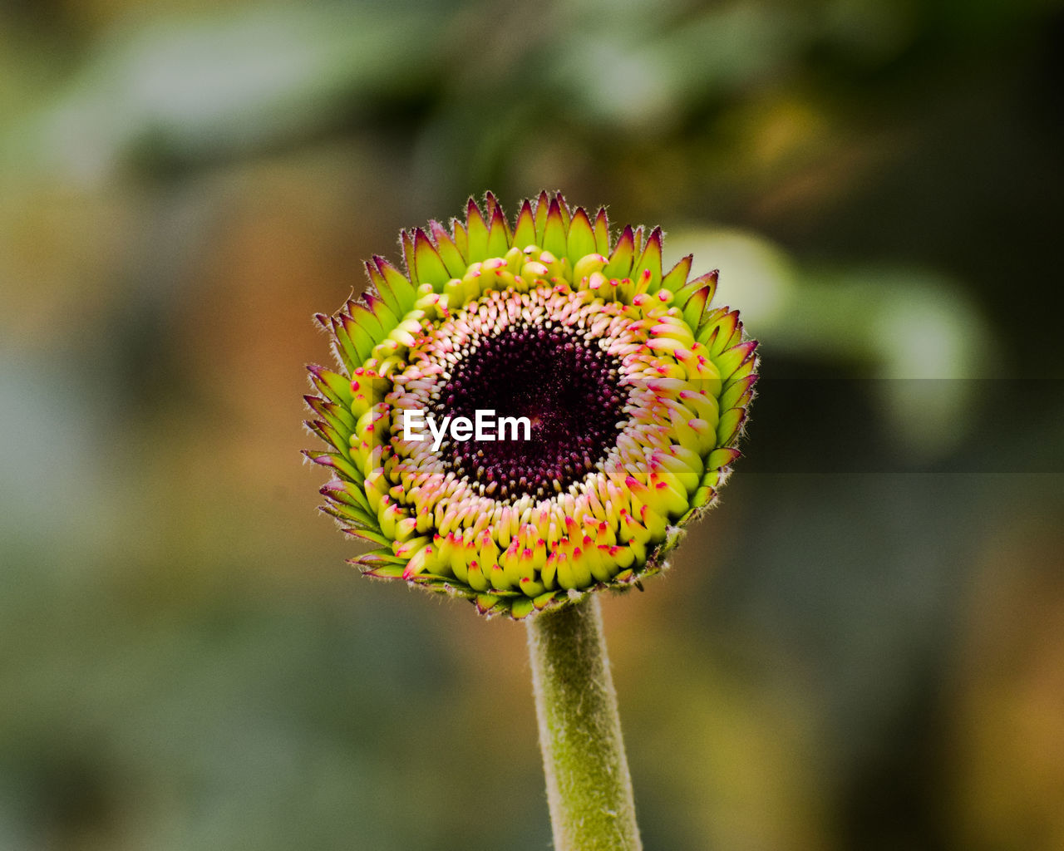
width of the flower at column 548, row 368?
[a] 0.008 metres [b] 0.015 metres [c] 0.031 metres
c

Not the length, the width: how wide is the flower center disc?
0.013 metres

